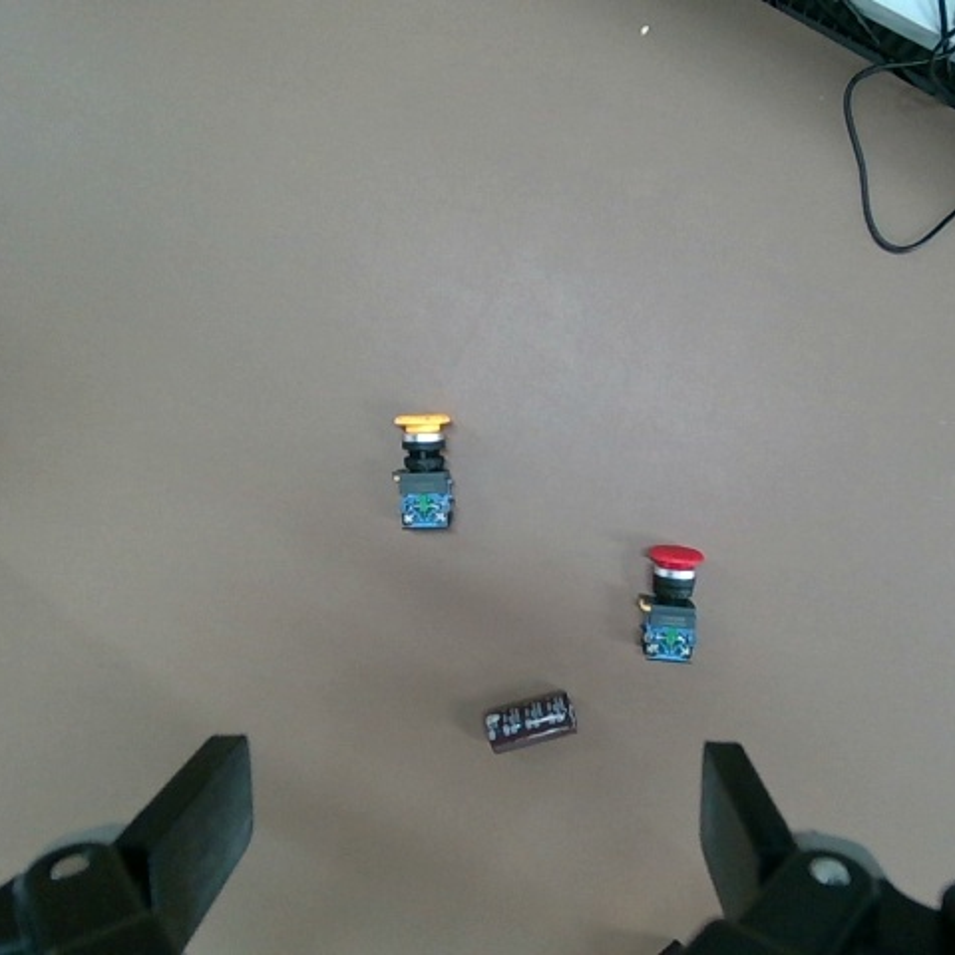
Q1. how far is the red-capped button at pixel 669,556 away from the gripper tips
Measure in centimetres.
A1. 39.3 centimetres in a straight line.

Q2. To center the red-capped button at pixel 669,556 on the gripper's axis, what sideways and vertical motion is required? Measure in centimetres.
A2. Move 11.0 centimetres to the right and 3.7 centimetres down.

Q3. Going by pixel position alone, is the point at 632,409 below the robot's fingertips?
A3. No.

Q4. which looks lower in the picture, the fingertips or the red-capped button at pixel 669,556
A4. The fingertips are lower in the picture.

